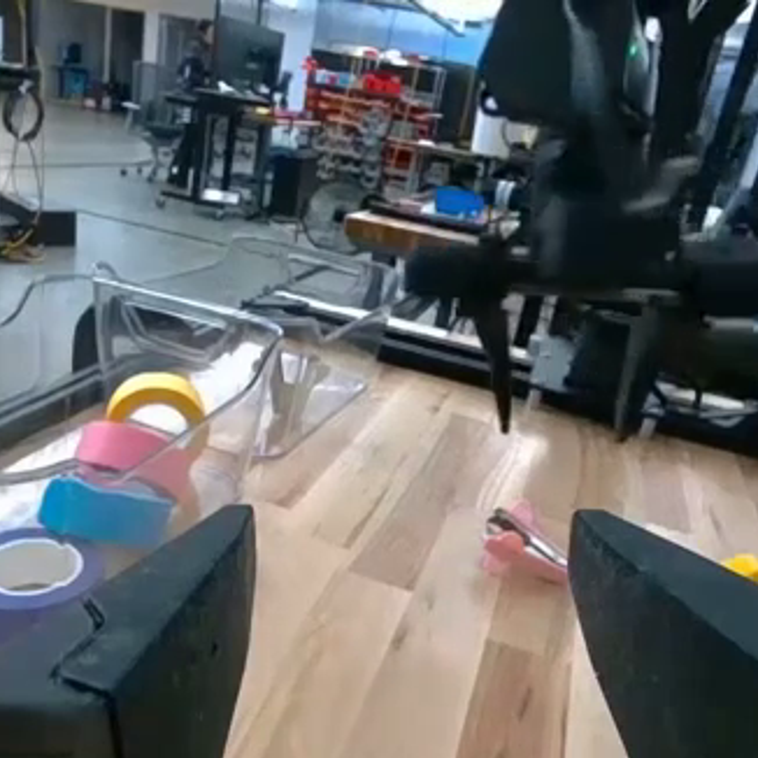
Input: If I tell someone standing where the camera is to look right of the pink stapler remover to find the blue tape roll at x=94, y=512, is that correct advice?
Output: no
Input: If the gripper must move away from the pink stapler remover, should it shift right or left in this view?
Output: left
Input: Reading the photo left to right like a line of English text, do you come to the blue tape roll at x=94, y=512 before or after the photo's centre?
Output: before
